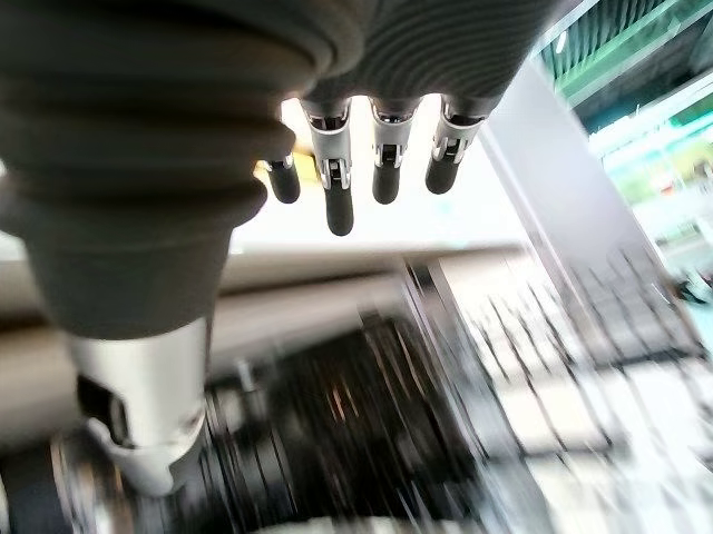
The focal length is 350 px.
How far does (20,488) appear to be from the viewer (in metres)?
0.16

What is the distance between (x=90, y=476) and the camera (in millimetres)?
179

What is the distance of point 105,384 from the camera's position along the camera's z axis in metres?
0.07

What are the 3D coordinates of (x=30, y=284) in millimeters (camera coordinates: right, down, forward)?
(-121, 0, 137)

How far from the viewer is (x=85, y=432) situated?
0.595 feet

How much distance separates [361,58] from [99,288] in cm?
6.0

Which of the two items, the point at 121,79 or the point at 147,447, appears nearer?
the point at 121,79

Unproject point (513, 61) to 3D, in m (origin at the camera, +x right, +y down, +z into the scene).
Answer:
(0.036, -0.047, 0.074)

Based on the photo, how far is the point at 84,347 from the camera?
6.0 centimetres

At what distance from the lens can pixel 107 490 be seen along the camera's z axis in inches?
7.11

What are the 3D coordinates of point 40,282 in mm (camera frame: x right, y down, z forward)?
(-45, 0, 53)

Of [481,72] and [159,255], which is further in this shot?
[481,72]

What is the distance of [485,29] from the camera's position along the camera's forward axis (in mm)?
64

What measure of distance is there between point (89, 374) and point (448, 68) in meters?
0.09

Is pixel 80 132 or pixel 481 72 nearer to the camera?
pixel 80 132

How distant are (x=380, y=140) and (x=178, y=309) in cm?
11.0

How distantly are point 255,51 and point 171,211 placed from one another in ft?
0.08

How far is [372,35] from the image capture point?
62 mm

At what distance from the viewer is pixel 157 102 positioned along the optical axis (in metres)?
0.04

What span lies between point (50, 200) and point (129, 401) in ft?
0.14

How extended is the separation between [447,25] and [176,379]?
8.4 centimetres
